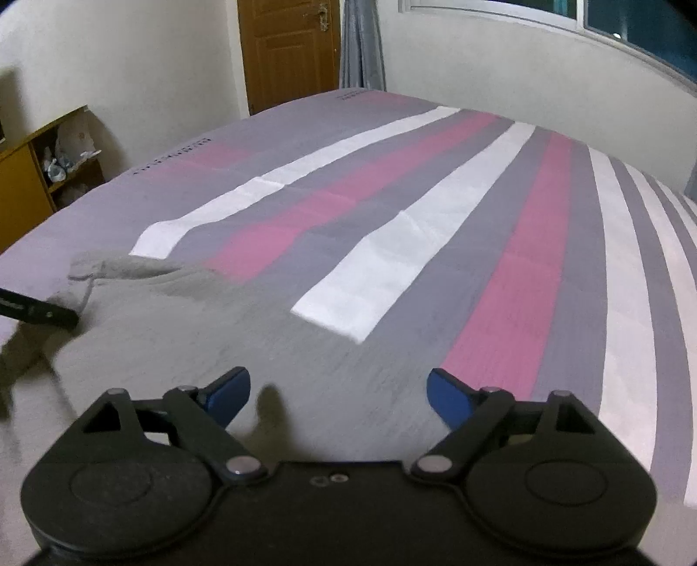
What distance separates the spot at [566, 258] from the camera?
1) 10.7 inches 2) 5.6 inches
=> 1)
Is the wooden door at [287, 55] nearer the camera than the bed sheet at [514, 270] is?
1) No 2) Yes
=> 1)
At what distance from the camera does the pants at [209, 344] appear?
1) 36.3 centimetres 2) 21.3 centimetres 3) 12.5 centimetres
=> 2)
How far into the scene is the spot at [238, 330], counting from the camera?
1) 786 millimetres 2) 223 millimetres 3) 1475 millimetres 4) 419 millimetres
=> 2)
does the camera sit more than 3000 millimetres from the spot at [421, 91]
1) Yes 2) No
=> 2)
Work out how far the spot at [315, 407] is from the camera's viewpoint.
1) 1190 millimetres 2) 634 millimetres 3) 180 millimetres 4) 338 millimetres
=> 3)
